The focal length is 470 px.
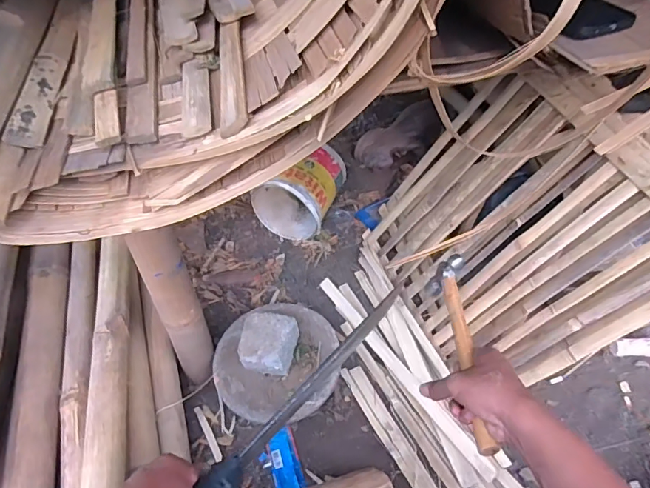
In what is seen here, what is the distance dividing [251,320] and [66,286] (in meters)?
0.380

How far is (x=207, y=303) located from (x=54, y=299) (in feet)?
1.013

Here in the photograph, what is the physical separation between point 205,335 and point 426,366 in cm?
42.7

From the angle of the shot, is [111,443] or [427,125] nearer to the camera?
[111,443]

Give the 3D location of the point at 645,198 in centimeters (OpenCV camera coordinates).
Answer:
(45.2, -6.4, 67.9)

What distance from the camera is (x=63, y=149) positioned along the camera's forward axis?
38.6 centimetres

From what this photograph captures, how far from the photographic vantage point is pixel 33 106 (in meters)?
0.415

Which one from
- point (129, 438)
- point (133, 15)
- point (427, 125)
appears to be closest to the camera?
point (133, 15)

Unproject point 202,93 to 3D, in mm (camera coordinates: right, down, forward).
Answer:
(-103, -126, 392)

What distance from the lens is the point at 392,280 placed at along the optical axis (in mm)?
1039

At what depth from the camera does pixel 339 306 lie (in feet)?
3.392

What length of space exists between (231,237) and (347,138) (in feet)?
1.584

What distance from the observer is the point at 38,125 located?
39.7 cm

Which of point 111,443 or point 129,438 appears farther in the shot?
point 129,438

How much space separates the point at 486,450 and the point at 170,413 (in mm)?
586

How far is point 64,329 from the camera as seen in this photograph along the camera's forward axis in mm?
851

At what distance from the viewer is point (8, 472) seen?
26.20 inches

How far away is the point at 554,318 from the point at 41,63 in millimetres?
780

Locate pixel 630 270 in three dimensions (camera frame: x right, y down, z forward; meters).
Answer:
(0.436, 0.039, 0.682)

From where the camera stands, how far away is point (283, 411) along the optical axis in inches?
15.48

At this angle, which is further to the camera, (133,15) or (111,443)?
(111,443)

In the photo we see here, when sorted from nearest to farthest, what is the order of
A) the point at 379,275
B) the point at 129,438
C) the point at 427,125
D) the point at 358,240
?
the point at 129,438
the point at 379,275
the point at 358,240
the point at 427,125

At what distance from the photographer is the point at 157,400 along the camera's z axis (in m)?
0.852
